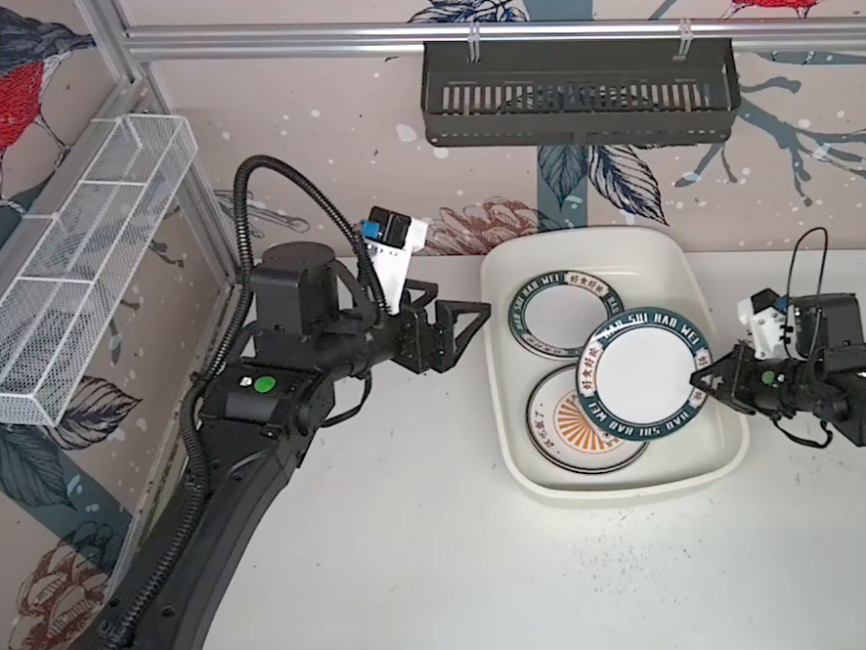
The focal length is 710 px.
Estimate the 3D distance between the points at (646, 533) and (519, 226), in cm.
56.3
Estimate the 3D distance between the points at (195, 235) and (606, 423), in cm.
76.7
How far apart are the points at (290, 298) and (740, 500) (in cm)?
66.3
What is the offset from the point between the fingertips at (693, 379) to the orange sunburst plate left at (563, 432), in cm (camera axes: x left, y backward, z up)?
16.1, -9.6, -8.2
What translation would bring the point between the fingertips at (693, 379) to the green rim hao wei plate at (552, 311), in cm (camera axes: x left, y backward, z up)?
17.1, -25.8, 9.1
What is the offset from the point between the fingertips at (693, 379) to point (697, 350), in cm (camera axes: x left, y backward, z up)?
-0.7, -0.9, 3.7
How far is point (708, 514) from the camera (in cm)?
94.5
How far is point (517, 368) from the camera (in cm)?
108.6
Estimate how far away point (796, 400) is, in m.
0.764
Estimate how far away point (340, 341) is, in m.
0.617
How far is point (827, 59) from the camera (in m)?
1.002
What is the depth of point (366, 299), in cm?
68.8
